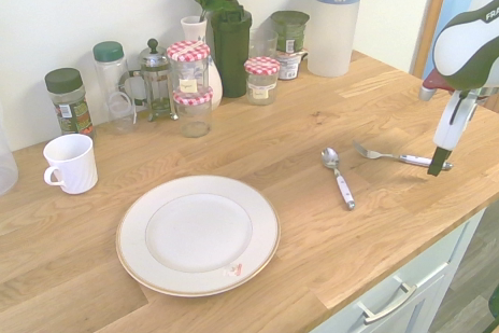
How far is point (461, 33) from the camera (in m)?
0.525
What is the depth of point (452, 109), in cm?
64.4
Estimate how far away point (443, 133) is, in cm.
66.1
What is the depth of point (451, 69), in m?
0.545
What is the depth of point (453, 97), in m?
0.661
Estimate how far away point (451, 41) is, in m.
0.539
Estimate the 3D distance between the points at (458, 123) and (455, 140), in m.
0.029
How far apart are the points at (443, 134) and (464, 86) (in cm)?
13.1
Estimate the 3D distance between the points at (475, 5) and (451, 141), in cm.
20.2
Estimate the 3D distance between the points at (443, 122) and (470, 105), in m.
0.045
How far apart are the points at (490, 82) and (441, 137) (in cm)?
14.2
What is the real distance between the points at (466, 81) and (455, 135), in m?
0.139
